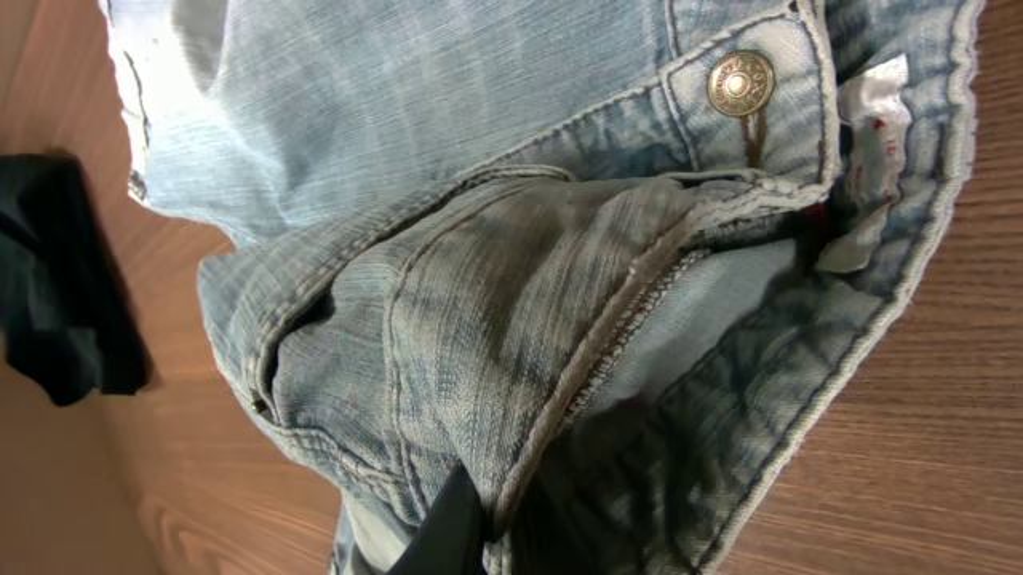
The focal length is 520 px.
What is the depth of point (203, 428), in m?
0.526
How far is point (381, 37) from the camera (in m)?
0.214
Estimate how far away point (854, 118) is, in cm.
13.4
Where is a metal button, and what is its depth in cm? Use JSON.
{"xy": [740, 83], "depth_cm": 14.3}
